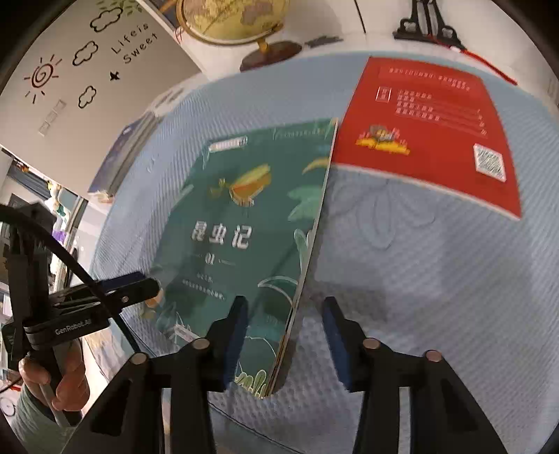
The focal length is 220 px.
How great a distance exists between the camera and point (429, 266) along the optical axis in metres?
0.111

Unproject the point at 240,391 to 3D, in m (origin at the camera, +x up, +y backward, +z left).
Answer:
(-0.104, -0.130, 0.030)

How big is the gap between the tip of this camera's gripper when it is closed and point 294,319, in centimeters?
1.2

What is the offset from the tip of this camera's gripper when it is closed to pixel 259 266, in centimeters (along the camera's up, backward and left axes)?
(2.3, -2.5, 1.8)

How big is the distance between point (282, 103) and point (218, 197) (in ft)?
0.462

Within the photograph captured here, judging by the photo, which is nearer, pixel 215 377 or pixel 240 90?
pixel 215 377

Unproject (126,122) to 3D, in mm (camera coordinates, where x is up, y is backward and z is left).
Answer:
(942, -1092, 1168)

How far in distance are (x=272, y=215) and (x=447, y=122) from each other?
7.30 inches

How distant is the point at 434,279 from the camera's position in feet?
0.350

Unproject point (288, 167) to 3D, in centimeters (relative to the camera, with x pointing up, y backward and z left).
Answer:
(6.7, -17.4, -0.4)

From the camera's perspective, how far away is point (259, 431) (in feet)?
0.372

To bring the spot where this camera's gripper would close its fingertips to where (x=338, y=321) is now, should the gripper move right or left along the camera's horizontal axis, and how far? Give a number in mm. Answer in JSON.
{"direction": "right", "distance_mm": 25}

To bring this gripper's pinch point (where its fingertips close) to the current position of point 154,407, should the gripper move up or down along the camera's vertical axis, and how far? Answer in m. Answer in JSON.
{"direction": "down", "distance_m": 0.021}

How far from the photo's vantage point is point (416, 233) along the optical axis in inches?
4.69

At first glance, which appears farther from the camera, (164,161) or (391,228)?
(164,161)

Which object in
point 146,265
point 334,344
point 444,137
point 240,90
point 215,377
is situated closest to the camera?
point 215,377

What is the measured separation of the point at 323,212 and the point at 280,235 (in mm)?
35

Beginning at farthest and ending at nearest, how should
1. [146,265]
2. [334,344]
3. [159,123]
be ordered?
1. [159,123]
2. [146,265]
3. [334,344]

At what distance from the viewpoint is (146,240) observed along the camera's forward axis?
230mm

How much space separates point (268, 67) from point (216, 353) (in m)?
0.413

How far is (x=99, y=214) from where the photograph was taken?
15.25 inches

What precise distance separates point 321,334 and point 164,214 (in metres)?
0.216

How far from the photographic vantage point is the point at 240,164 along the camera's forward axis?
19.9cm

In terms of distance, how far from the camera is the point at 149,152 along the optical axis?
1.082ft

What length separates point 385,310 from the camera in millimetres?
114

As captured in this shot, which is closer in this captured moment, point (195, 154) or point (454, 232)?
point (454, 232)

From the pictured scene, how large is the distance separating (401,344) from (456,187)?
11.5 centimetres
